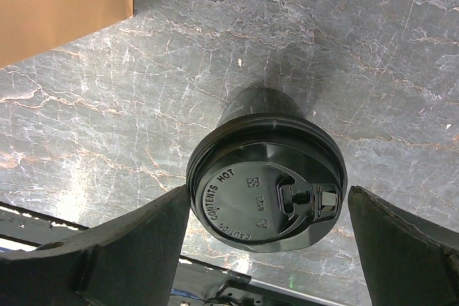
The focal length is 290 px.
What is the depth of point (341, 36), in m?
0.207
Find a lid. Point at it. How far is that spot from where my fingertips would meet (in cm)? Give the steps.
Where the fingertips would meet: at (268, 192), depth ~ 15.0 cm
Lid: at (267, 192), depth ~ 14.1 cm
Forward = object depth - fingertip depth = 14.1 - 15.0 = -0.9 cm
Right of the fingertips ~ -0.1 cm
Down from the fingertips ~ -0.1 cm
Straight-line distance = sqrt(forward**2 + right**2 + down**2) = sqrt((-0.9)**2 + (-0.1)**2 + (-0.1)**2) = 0.9 cm
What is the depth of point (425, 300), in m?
0.076
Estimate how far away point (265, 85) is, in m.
0.224
